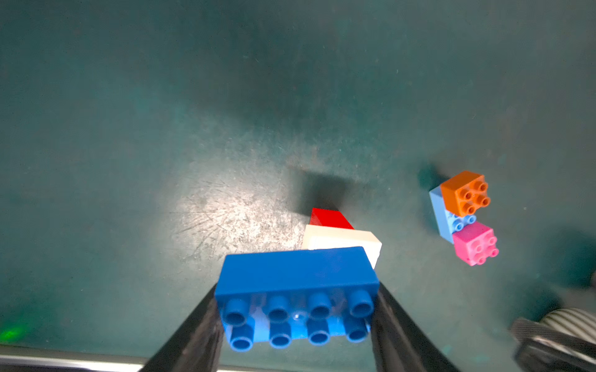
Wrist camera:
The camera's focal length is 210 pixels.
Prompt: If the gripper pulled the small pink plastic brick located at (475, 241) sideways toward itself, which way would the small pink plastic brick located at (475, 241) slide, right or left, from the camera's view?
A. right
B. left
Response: B. left

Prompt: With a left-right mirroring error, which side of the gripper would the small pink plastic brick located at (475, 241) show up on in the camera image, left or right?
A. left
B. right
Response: A. left

